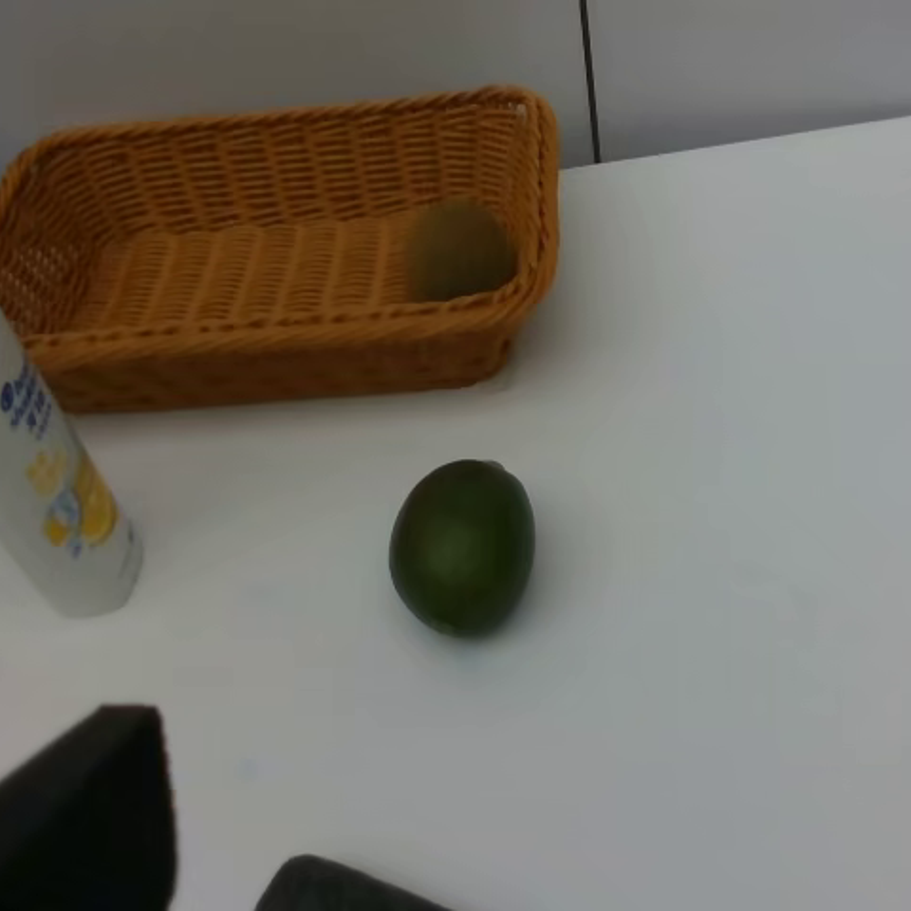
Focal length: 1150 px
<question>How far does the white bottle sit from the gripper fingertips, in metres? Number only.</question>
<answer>0.353</answer>
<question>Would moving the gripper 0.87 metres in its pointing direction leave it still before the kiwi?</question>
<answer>No</answer>
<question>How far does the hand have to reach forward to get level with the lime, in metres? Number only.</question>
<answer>0.285</answer>
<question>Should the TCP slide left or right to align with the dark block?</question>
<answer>left</answer>
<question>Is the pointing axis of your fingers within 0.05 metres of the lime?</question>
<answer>No</answer>
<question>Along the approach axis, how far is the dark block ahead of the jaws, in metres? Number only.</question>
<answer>0.202</answer>
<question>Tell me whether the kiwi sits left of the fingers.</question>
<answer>Yes</answer>
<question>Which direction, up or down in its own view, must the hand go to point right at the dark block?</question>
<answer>down</answer>
